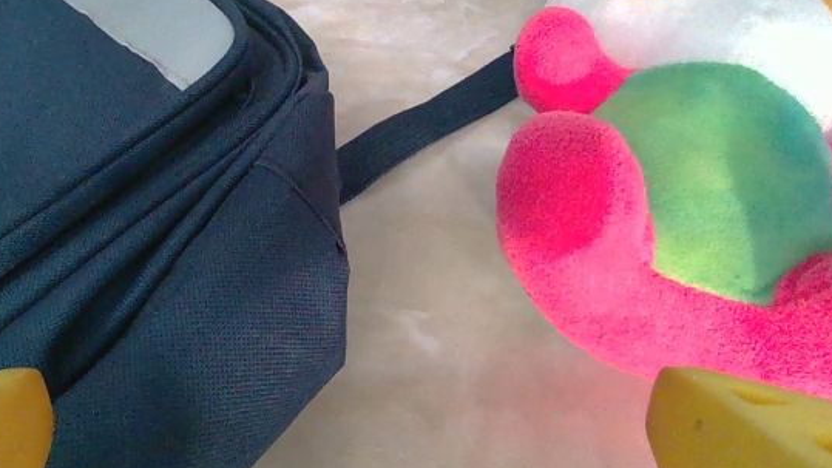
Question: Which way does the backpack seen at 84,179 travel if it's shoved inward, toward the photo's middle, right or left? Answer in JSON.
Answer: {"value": "right"}

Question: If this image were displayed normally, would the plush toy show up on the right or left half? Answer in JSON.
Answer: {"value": "right"}

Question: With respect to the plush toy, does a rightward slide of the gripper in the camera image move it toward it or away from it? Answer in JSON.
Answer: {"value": "toward it"}

